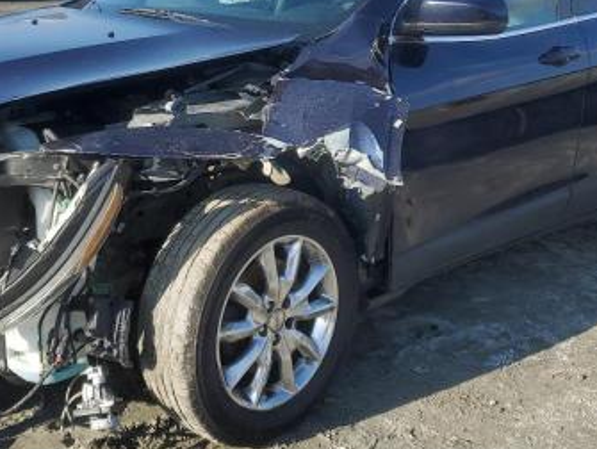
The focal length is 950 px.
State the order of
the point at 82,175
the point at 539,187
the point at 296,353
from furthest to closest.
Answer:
the point at 539,187 > the point at 296,353 > the point at 82,175

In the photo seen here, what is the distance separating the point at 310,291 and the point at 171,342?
0.59 metres

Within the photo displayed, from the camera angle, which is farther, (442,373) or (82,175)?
(442,373)

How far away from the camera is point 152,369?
305cm

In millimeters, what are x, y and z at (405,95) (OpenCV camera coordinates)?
(390, -473, 3484)

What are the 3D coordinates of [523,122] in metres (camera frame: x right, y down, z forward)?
(0.93, -0.43, 4.01)

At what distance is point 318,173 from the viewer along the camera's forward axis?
342cm

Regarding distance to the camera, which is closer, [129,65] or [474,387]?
[129,65]

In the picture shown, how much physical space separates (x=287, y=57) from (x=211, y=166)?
0.59 meters

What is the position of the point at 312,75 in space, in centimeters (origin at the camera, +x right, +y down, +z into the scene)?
(5, -53, 335)

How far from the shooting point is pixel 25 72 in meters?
3.01

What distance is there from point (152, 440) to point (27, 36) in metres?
1.57

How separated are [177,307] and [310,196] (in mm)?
656

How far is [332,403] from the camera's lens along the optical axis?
3631 millimetres

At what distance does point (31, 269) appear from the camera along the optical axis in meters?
2.75

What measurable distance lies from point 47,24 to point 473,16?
1716 mm

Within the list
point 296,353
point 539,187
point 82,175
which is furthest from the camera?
point 539,187

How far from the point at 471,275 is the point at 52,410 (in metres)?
2.37

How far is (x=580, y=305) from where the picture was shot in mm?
4680

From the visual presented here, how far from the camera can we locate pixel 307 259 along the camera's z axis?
11.0 ft

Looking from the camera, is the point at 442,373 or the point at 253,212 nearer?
the point at 253,212

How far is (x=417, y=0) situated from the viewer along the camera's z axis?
363 centimetres

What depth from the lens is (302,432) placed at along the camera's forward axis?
3.43 metres
